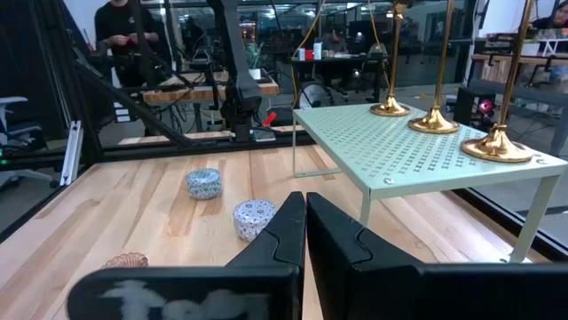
Input: Of the two upright gridlines in a rule-of-thirds overlay, which one, left or right, is more distant from the slender gold candlestick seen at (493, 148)?
Output: left
Input: To slide the slender gold candlestick to the nearest side edge of the photo, which way should it move, left or right?
Output: right
